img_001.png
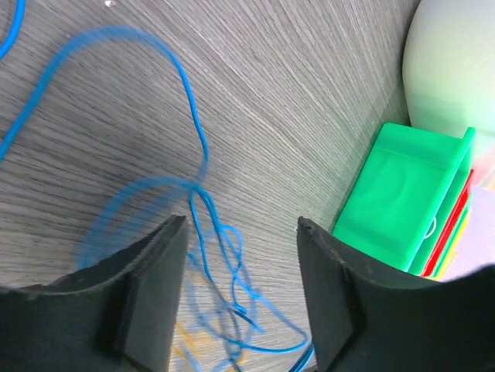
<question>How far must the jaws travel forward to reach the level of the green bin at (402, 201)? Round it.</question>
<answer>9 cm more.</answer>
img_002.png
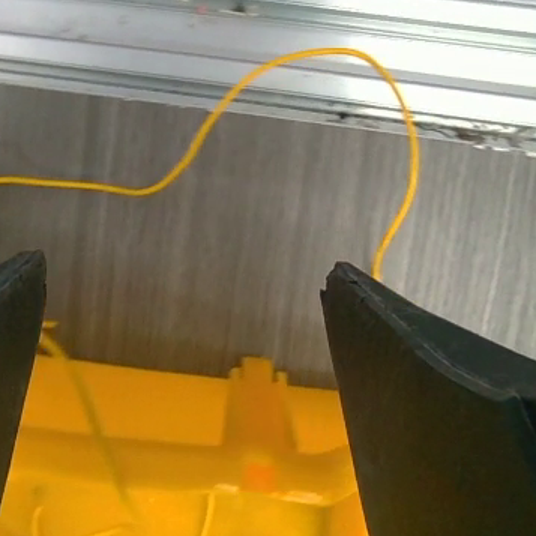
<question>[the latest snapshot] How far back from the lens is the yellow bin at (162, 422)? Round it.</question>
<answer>Approximately 16 cm.</answer>
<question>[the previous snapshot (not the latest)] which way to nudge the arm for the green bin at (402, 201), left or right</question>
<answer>Right for the green bin at (402, 201).</answer>
